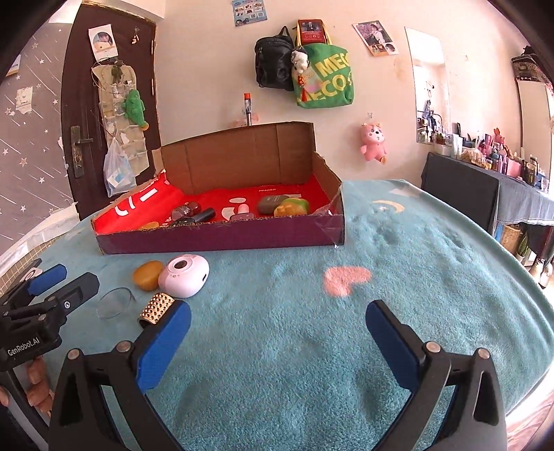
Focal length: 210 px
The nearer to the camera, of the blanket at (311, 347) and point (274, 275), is the blanket at (311, 347).
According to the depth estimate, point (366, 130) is 1018 mm from the camera.
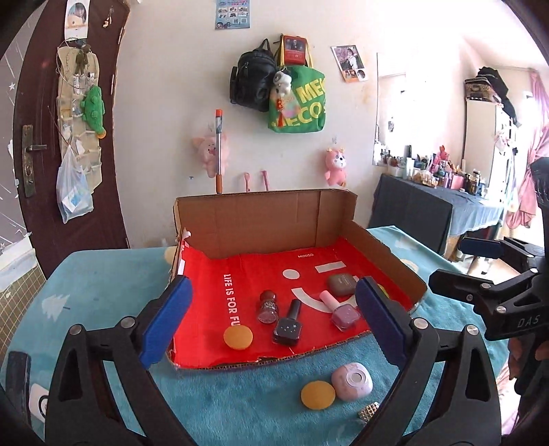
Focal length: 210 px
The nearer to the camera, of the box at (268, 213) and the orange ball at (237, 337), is the orange ball.
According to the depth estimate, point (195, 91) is 992 mm from the camera.
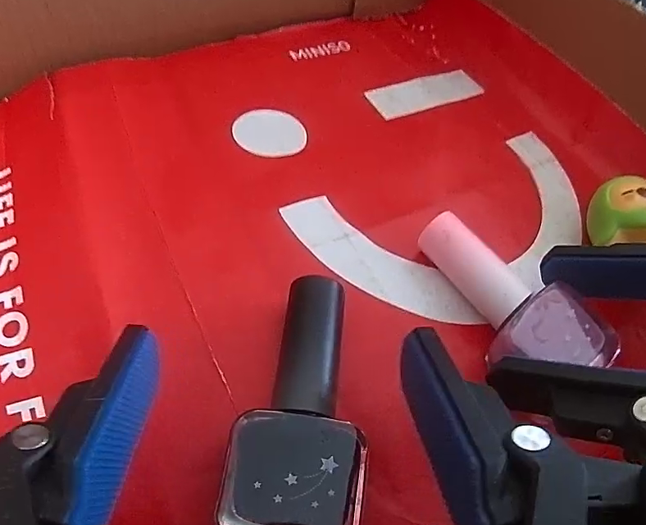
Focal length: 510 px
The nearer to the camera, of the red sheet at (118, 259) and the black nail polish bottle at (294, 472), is the black nail polish bottle.
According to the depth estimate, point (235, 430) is 116 mm from the camera.
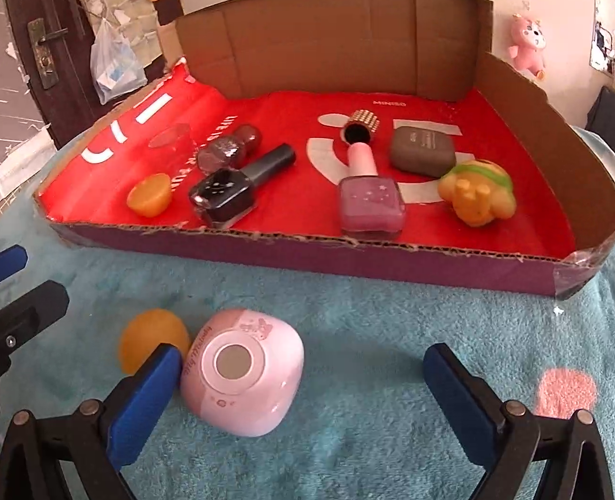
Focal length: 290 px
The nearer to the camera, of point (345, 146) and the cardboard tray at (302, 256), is the cardboard tray at (302, 256).
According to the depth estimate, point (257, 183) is 180 mm from the camera.
